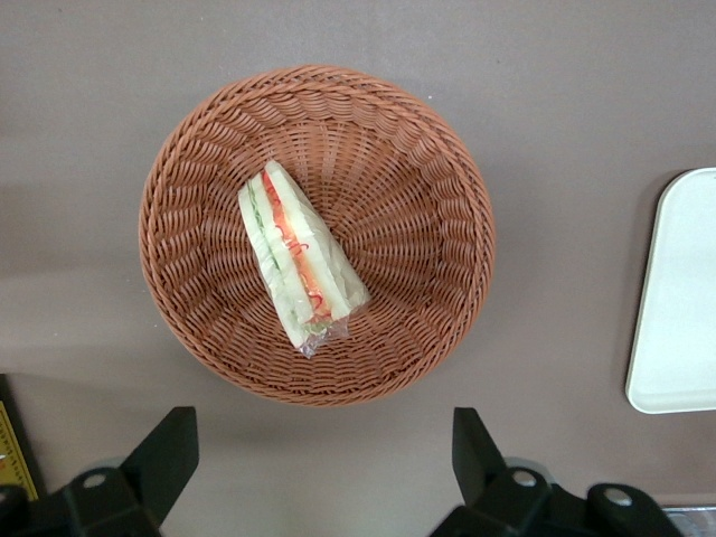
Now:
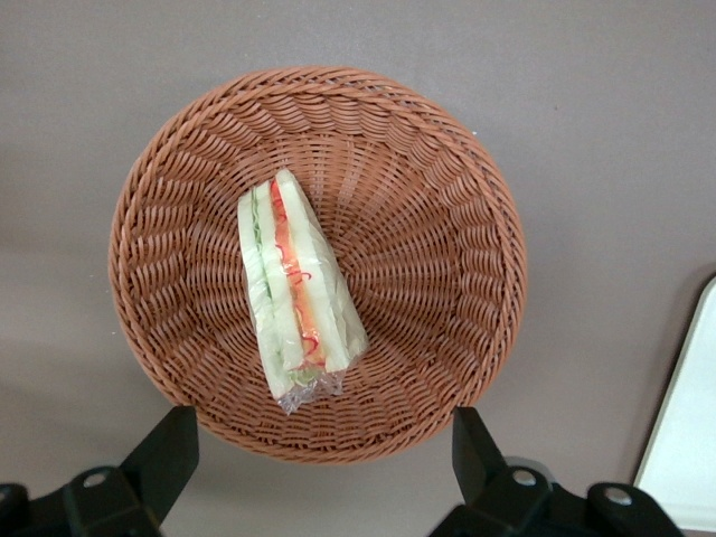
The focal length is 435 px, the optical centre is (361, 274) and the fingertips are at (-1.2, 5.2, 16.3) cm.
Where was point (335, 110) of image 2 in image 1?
[303, 102]
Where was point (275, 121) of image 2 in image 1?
[256, 120]
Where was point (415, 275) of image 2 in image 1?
[400, 231]
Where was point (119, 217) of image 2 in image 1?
[143, 226]
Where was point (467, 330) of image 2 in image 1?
[452, 270]
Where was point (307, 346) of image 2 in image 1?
[315, 302]
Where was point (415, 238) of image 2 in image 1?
[394, 199]
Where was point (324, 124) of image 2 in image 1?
[298, 115]
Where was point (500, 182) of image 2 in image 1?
[454, 139]
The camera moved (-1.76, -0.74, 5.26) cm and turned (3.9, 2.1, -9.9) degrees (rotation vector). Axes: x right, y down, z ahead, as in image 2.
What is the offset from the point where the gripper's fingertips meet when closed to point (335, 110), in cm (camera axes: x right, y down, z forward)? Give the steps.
Same point in image 1: (303, 102)
Lens distortion: small
Without the rotation = (303, 102) rotated by (-3.9, -2.1, 9.9) degrees = (316, 126)
Disparity in x = 316 - 335 = -19 px
Pixels from centre = 316 - 361 = -45 px
Depth = (focal length * move right - pixels from centre * move ahead) / disparity = (435 * (-1.76) - (-45) * 5.26) / (-19) = (-765.6 - (-236.7)) / (-19) = -528.9 / (-19) = 27.8 cm
Right of the camera = (x - centre x) * depth / focal length = (335 - 361) * 27.8 / 435 = -1.7 cm
Down from the camera = (y - centre y) * depth / focal length = (110 - 274) * 27.8 / 435 = -10.5 cm
From the fingertips = (right, down, depth) - fingertips = (-1.7, -10.5, 27.8) - (-1.2, 5.2, 16.3) = (-0.5, -15.7, 11.5) cm
Between the fingers? no
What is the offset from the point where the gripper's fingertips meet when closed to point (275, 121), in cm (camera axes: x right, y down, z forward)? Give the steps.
Same point in image 1: (256, 120)
Lens distortion: small
Without the rotation = (256, 120) rotated by (-3.9, -2.1, 9.9) degrees = (267, 135)
Disparity in y = 135 - 121 = 14 px
Pixels from centre = 135 - 274 = -139 px
Depth = (focal length * move down - pixels from centre * move ahead) / disparity = (435 * (-0.74) - (-139) * 5.26) / 14 = (-321.9 - (-731.14)) / 14 = 409.24 / 14 = 29.2 cm
Right of the camera = (x - centre x) * depth / focal length = (275 - 361) * 29.2 / 435 = -5.8 cm
Down from the camera = (y - centre y) * depth / focal length = (121 - 274) * 29.2 / 435 = -10.3 cm
From the fingertips = (right, down, depth) - fingertips = (-5.8, -10.3, 29.2) - (-1.2, 5.2, 16.3) = (-4.6, -15.5, 12.9) cm
Between the fingers? no
